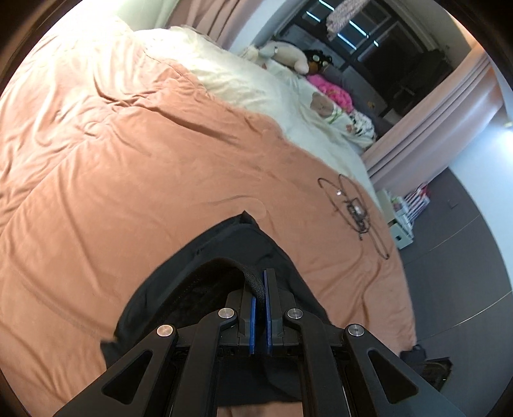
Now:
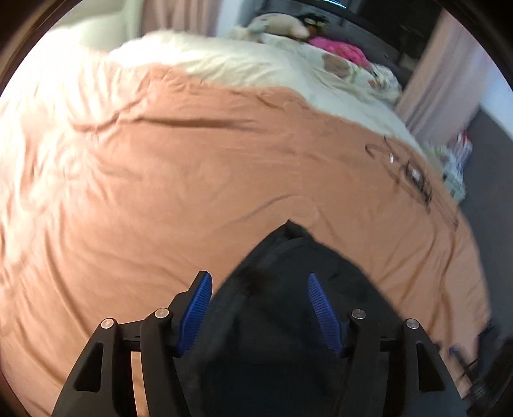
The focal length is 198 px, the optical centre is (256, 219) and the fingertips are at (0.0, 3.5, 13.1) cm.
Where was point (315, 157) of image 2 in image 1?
[275, 176]
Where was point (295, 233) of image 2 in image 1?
[246, 220]
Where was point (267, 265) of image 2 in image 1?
[222, 237]
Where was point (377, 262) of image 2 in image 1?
[303, 259]
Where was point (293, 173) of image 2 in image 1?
[255, 182]
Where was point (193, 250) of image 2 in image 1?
[178, 213]
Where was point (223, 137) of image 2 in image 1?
[213, 144]
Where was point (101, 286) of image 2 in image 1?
[105, 221]
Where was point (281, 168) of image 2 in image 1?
[248, 177]
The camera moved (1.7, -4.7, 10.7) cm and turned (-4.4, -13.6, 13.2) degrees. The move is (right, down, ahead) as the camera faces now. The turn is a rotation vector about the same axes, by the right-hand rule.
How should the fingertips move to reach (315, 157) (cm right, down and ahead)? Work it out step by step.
Match in image 1: (275, 176)
Lens distortion: small
With the camera's turn undone = (275, 176) rotated by (4.4, 13.6, -13.2) degrees = (312, 148)
Parallax in y = 148 - 157 = -9 px, too small to triangulate
Estimated depth ≈ 32.4 cm
Right of the camera ≈ 10.3 cm
Down from the camera ≈ -10.9 cm
Offset = (right, down, depth) - fingertips = (10.3, -10.9, 32.4) - (0.0, 3.5, 13.1) = (10.3, -14.4, 19.3) cm
Between the fingers? no
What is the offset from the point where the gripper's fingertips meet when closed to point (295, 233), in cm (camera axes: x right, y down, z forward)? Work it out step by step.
Match in image 1: (246, 220)
Lens distortion: small
With the camera's turn undone = (246, 220) rotated by (4.4, 13.6, -13.2) degrees = (292, 202)
Parallax in y = 202 - 233 = -31 px
Pixels from centre = 202 - 219 = -17 px
Depth = (focal length · move down - pixels from centre · move ahead) / parallax = (198 · (-4.7) - (-17) · 10.7) / (-31) = (-930.6 - (-181.9)) / (-31) = -748.7 / (-31) = 24.2 cm
Right of the camera = (x - centre x) · depth / focal length = (295 - 256) · 24.2 / 198 = 4.8 cm
Down from the camera = (y - centre y) · depth / focal length = (233 - 219) · 24.2 / 198 = 1.7 cm
Offset = (right, down, depth) - fingertips = (4.8, 1.7, 24.2) - (0.0, 3.5, 13.1) = (4.8, -1.8, 11.1) cm
Between the fingers? no
